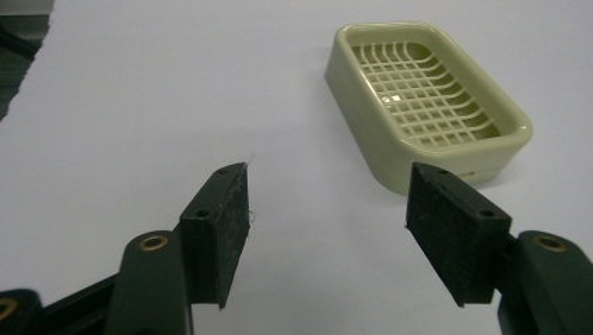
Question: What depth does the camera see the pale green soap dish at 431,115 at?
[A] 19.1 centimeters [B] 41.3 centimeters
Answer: A

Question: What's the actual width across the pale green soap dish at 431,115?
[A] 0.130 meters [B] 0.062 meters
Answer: A

